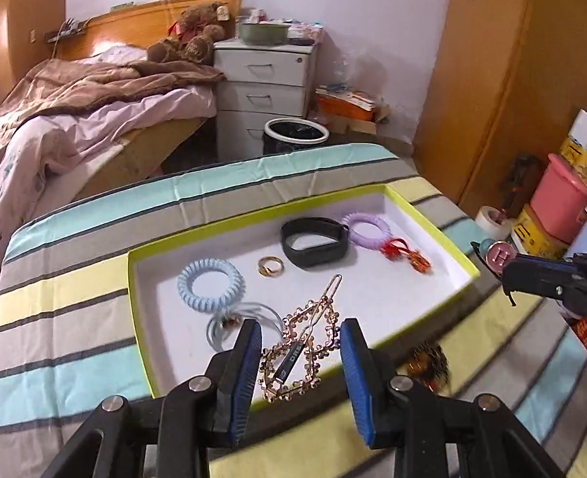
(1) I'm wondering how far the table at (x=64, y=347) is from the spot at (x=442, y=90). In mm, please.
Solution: 1535 mm.
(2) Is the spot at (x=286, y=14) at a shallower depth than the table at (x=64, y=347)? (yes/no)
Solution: No.
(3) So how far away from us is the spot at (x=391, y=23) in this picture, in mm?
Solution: 1176 mm.
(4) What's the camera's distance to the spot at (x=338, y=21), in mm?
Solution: 1220 mm.
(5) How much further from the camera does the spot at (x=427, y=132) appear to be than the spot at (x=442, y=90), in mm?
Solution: 184 mm.
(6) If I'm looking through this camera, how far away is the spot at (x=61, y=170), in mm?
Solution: 546 mm.
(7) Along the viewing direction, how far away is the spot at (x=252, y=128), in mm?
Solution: 1241 mm.
